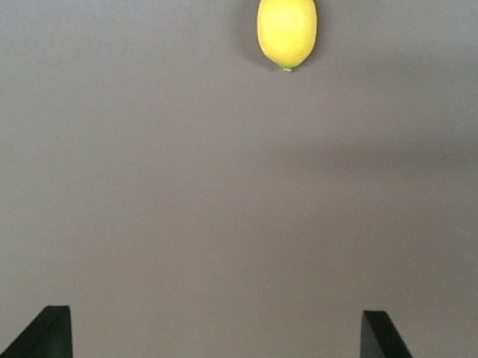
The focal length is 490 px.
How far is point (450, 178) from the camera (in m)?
0.59
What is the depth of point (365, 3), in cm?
54.1
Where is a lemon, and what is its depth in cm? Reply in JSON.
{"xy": [287, 15], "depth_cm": 49.1}
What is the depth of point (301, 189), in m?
0.60
